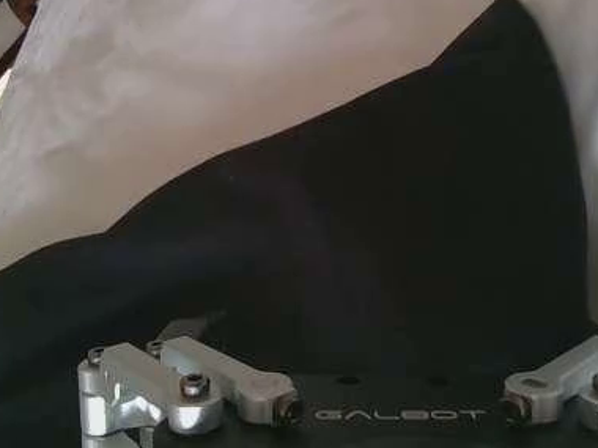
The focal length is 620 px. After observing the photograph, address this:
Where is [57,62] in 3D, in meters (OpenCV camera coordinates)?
(-0.251, -0.170, 0.653)

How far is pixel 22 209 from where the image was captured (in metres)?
0.52

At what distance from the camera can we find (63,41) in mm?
679

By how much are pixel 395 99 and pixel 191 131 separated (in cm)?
18.4

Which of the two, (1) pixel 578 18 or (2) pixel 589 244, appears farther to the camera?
(1) pixel 578 18

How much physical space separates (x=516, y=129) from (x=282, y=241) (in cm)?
10.3

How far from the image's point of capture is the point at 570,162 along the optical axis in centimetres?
17.8

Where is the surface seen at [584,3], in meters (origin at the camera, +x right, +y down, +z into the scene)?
(0.096, -0.074, 0.194)

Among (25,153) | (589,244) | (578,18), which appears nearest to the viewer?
(589,244)

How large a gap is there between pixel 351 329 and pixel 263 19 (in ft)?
0.76

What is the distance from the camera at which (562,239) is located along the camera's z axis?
173mm

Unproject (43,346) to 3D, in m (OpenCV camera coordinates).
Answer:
(-0.132, 0.063, 0.336)

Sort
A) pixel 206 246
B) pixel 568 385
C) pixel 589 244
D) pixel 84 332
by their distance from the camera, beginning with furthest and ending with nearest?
pixel 84 332, pixel 206 246, pixel 589 244, pixel 568 385

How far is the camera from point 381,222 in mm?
221

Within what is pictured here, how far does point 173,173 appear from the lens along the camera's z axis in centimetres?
38.2

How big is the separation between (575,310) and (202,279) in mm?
164

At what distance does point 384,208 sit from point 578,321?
79 millimetres

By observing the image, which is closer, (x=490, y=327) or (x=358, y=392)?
(x=358, y=392)

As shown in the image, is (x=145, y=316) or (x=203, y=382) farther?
(x=145, y=316)

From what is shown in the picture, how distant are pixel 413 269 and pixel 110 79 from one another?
1.265ft

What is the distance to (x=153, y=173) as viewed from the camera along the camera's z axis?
401 mm

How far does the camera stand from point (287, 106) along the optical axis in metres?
0.32

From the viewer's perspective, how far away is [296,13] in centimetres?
35.2
